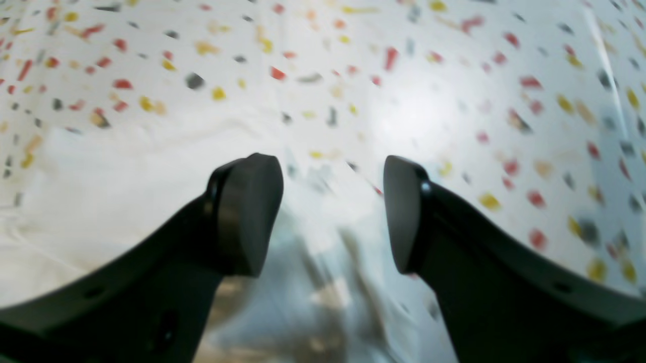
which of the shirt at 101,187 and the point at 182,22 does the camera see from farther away the point at 182,22
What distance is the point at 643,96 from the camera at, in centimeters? about 20 cm
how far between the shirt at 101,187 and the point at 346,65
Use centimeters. about 20 cm
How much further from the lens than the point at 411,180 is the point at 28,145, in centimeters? about 12 cm
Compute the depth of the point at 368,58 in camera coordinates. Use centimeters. about 21 cm
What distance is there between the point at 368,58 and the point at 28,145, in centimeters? about 27 cm
